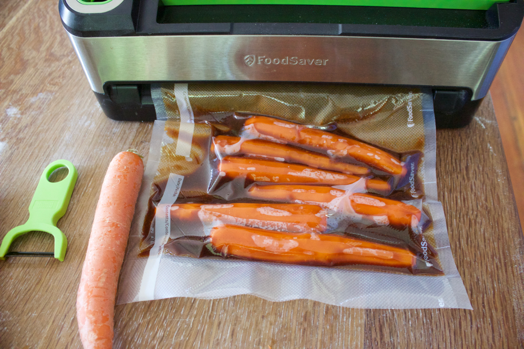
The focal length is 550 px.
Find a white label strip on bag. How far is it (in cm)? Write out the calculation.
Position in the image: (159, 236)
Opposite edges: (143, 300), (175, 174)
Span in pixels = √((175 - 143)² + (300 - 174)²) = 130 px
True span ≈ 12.0 cm
Depth = focal length × true span / span in pixels = 550 × 12.0 / 130 = 50.8 cm
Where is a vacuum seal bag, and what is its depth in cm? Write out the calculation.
Position in the image: (293, 199)
Opposite edges: (144, 190), (440, 206)
Span in pixels = √((440 - 144)² + (206 - 190)²) = 296 px
True span ≈ 28.3 cm
Depth = focal length × true span / span in pixels = 550 × 28.3 / 296 = 52.6 cm
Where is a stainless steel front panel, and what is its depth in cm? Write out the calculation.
Position in the image: (292, 59)
Opposite edges: (78, 56), (500, 62)
Span in pixels = √((500 - 78)² + (62 - 56)²) = 422 px
True span ≈ 39.7 cm
Depth = focal length × true span / span in pixels = 550 × 39.7 / 422 = 51.7 cm
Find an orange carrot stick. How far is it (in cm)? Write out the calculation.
Position in the image: (305, 248)
Opposite edges: (211, 239), (415, 257)
Span in pixels = √((415 - 211)² + (257 - 239)²) = 205 px
True span ≈ 18.3 cm
Depth = focal length × true span / span in pixels = 550 × 18.3 / 205 = 49.1 cm
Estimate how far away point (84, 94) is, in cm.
62.2
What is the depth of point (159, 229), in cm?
51.0
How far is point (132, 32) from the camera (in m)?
0.499
